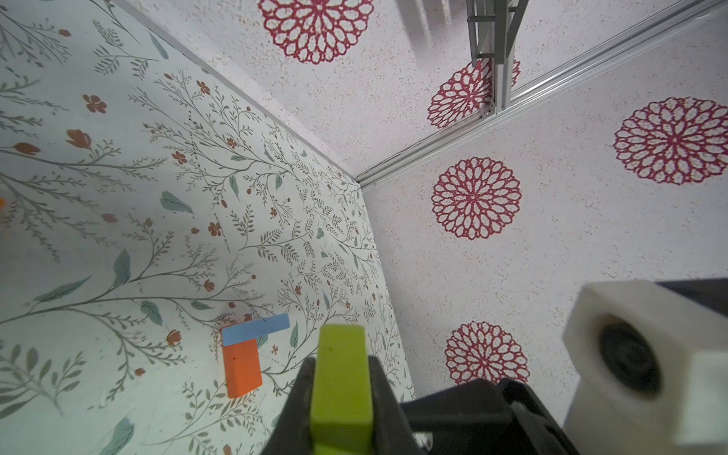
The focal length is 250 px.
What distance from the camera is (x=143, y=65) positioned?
0.282 meters

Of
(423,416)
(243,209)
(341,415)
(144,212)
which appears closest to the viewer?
(341,415)

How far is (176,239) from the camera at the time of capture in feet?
0.814

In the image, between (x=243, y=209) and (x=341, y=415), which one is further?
(x=243, y=209)

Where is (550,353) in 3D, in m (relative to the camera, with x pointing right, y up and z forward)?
(0.449, -0.260, 0.548)

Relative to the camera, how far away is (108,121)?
0.757 feet

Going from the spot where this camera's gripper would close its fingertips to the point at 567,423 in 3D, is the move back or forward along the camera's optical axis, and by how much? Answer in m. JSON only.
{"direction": "forward", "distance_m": 0.022}

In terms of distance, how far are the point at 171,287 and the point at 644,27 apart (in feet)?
3.203

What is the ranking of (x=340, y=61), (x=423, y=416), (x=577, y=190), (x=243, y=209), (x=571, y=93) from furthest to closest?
(x=571, y=93) → (x=577, y=190) → (x=340, y=61) → (x=243, y=209) → (x=423, y=416)

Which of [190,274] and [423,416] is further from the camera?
[190,274]

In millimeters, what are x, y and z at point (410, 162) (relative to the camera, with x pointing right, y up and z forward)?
(201, 176, 759)

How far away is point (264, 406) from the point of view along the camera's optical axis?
0.265 metres

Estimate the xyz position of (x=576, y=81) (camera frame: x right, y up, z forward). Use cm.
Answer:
(56.6, 32.3, 61.4)

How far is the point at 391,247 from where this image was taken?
2.487ft

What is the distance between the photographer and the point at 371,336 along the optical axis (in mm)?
511

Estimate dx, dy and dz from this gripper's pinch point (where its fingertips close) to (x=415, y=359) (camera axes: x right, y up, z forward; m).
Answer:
(0.193, -0.280, 0.577)

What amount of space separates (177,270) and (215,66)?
12.96 inches

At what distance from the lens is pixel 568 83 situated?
2.023 feet

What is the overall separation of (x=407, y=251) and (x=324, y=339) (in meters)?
0.681

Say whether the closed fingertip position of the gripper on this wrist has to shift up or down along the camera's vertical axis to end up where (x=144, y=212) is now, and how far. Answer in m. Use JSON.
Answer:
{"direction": "up", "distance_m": 0.061}

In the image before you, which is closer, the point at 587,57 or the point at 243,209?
the point at 243,209

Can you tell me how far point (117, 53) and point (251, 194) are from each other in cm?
18.8

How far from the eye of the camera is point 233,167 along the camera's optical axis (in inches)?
13.57

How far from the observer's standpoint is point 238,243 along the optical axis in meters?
0.309

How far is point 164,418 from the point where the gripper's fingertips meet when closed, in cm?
18.7

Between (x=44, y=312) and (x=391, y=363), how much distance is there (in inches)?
21.18

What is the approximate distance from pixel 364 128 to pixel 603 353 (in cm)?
61.3
